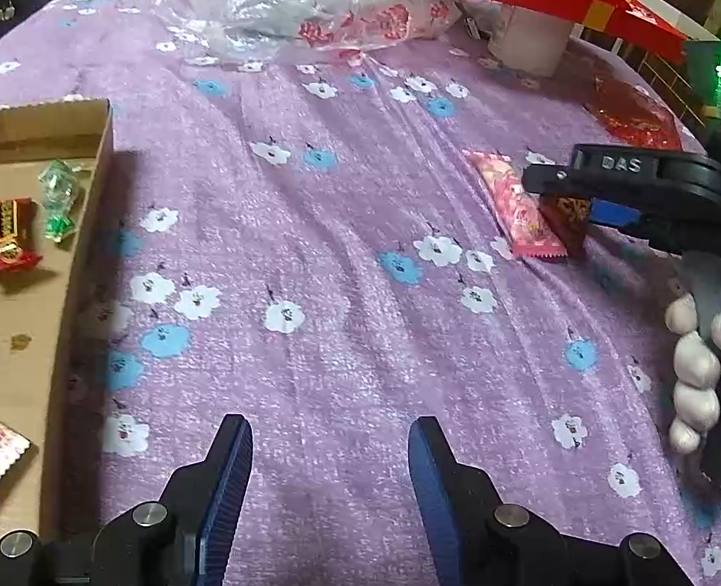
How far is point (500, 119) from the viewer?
36.3 cm

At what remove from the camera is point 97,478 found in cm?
14.2

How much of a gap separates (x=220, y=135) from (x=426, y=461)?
0.810 feet

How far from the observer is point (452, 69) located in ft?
1.331

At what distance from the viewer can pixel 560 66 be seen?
0.503m

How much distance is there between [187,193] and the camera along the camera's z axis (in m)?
0.240

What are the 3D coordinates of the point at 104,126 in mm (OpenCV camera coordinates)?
(-149, -101, 229)

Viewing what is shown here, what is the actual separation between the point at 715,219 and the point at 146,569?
22.3cm

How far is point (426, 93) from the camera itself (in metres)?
0.358

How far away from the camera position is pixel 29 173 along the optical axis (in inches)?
8.82

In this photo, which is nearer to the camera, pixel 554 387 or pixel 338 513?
pixel 338 513

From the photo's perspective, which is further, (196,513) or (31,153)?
(31,153)

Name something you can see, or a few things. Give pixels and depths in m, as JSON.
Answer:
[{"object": "cardboard tray", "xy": [78, 251], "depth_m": 0.169}]

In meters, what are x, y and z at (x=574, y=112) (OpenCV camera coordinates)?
(0.223, -0.189, 0.417)

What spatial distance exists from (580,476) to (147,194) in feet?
0.876

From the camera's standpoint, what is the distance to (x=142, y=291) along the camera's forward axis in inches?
7.77

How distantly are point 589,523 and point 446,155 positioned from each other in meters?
0.245

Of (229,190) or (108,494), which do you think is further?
(229,190)
